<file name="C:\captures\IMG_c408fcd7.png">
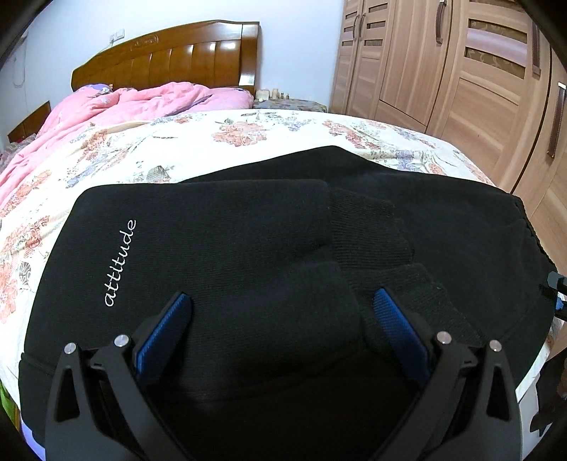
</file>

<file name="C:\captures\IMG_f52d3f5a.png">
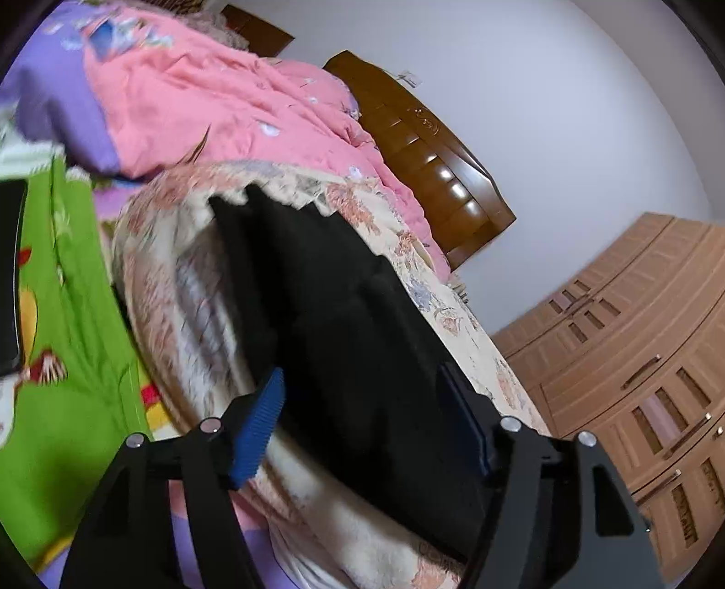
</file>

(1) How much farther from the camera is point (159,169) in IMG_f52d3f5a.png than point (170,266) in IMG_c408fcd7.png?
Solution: 128 mm
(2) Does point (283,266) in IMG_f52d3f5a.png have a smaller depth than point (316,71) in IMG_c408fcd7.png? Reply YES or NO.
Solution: YES
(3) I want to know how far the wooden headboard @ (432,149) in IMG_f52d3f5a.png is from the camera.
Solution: 1605 mm
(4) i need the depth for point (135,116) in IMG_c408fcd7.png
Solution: 629 mm
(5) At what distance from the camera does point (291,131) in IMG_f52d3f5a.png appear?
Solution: 567 mm
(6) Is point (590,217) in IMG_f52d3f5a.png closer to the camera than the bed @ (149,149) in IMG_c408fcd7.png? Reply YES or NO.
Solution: NO
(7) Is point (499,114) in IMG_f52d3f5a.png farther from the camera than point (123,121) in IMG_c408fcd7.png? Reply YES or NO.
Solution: YES
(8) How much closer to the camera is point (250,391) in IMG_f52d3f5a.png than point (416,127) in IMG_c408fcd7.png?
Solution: 514 mm
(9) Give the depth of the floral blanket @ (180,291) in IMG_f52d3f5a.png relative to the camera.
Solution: 123 mm
